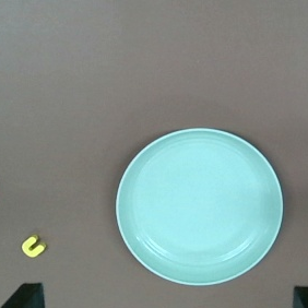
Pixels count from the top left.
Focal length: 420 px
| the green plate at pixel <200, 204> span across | 200 mm. |
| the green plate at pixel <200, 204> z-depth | 522 mm. |
